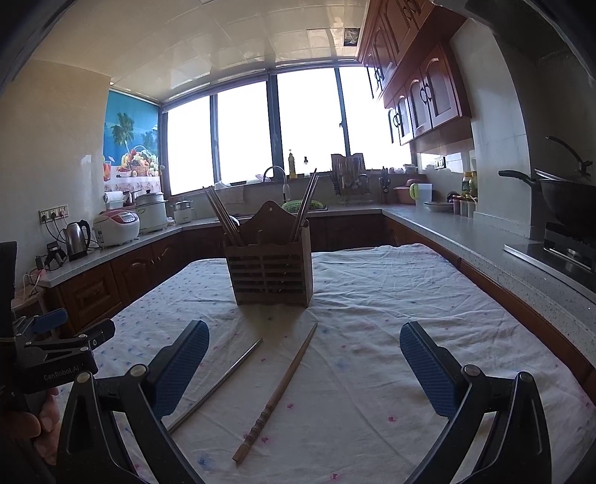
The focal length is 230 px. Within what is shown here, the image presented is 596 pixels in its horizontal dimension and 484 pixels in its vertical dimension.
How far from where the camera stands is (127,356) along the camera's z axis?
0.833 feet

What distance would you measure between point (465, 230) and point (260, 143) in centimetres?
197.4

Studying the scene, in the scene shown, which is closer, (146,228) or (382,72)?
(382,72)

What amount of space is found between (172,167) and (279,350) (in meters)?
2.617

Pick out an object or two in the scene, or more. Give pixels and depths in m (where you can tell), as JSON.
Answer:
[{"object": "cloth-covered table", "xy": [391, 298], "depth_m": 0.389}, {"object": "wok", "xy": [566, 201]}, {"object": "slatted wooden utensil holder", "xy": [271, 268], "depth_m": 0.391}]

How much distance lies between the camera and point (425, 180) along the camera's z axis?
5.731 ft

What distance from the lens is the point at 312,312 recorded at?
0.373 meters

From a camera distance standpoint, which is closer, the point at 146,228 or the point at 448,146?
the point at 448,146

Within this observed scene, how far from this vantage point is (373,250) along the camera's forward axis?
660 mm

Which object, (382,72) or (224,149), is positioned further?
(224,149)

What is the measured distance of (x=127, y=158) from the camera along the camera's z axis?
1552 mm

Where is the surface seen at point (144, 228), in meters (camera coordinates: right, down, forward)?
(-1.194, -0.204, 1.422)

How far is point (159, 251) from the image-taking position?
1294 millimetres

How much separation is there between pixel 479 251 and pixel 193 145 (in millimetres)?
2582

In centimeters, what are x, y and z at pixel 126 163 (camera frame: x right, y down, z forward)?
(-166.1, -86.1, 154.9)

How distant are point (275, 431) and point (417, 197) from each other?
143.7 cm

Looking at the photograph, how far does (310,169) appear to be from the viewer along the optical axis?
196.3 cm

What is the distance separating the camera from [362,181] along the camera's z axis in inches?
64.96
